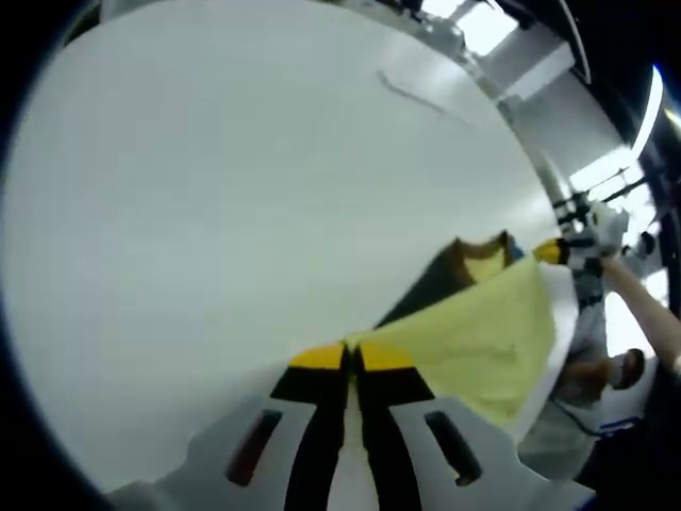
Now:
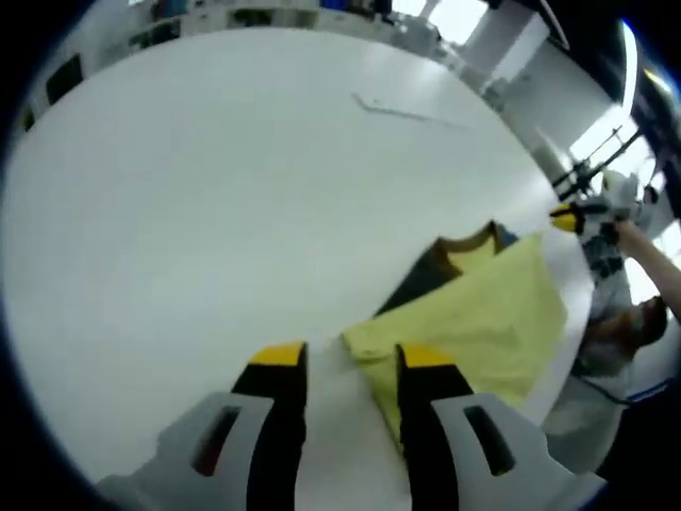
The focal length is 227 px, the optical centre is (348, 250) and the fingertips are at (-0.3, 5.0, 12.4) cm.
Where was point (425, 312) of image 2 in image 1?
[432, 322]
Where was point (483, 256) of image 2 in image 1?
[494, 266]
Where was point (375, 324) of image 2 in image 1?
[382, 332]
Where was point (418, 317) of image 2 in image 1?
[426, 327]
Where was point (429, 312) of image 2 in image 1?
[435, 323]
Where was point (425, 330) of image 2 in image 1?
[430, 342]
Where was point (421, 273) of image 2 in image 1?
[436, 275]
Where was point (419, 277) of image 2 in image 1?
[434, 280]
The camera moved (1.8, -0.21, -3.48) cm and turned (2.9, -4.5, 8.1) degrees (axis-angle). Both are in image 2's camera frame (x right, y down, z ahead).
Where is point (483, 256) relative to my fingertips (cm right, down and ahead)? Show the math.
In image 1: (494, 266)
Lens distortion: too large to triangulate
Estimated depth ≈ 23.8 cm
Right of the camera ≈ 16.1 cm
Down from the camera ≈ 0.7 cm
Offset = (right, down, depth) − fingertips = (16.1, 0.7, 23.8) − (-0.3, 5.0, 12.4) = (16.4, -4.3, 11.4) cm
Would the fingertips close on that exact spot? no
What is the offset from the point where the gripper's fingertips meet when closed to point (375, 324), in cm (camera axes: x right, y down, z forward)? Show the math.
In image 1: (382, 332)
Lens distortion: small
Without the rotation = (382, 332) rotated by (-2.9, 4.5, -8.1) degrees = (414, 340)
Parallax in x = 414 − 375 = 39 px
Pixels from centre = 414 − 348 = 66 px
Depth = (focal length × move right − pixels from centre × move ahead) / parallax = (227 × 1.8 − 66 × (-3.48)) / 39 = (408.6 − (-229.68)) / 39 = 638.28 / 39 = 16.4 cm
Right of the camera ≈ 2.0 cm
Down from the camera ≈ 5.6 cm
Offset = (right, down, depth) − fingertips = (2.0, 5.6, 16.4) − (-0.3, 5.0, 12.4) = (2.3, 0.6, 4.0) cm
Would the fingertips close on that exact spot? no
